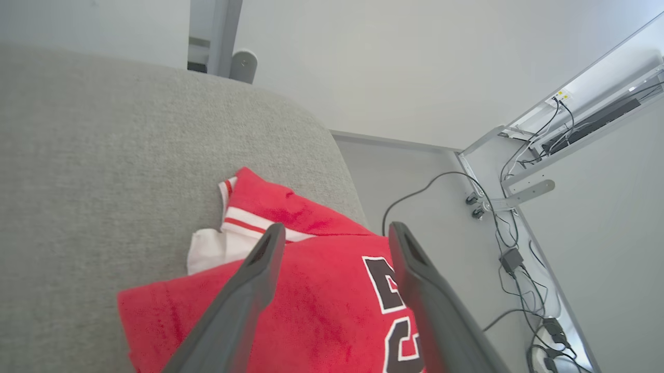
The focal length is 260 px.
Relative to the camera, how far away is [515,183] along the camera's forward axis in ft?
3.76

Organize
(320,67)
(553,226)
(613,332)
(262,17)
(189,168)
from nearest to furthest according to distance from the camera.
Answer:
(189,168) → (262,17) → (320,67) → (613,332) → (553,226)

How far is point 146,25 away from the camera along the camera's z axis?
1.103 feet

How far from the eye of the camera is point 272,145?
0.28 metres

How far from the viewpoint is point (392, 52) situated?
0.58 metres

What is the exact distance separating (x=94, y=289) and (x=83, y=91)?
0.541 ft

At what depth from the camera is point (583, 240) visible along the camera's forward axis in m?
0.84

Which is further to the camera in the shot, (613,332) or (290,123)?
(613,332)

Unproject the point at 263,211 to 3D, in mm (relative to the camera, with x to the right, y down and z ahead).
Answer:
(-53, 19, 201)

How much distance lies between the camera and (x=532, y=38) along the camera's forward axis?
64.5 centimetres

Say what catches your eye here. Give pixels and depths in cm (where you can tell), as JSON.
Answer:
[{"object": "garment", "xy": [321, 290]}, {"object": "grey post", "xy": [218, 36], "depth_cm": 40.7}, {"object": "floor", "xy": [415, 207]}]

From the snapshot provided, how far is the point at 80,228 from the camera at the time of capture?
15.4cm

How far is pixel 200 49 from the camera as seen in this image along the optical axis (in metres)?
0.41

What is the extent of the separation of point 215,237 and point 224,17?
1.229 ft

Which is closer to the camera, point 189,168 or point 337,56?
point 189,168

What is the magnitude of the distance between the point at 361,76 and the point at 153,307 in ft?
2.01

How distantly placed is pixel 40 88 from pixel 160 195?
0.418ft

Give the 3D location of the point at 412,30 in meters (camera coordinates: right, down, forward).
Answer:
(0.173, -0.332, 0.545)
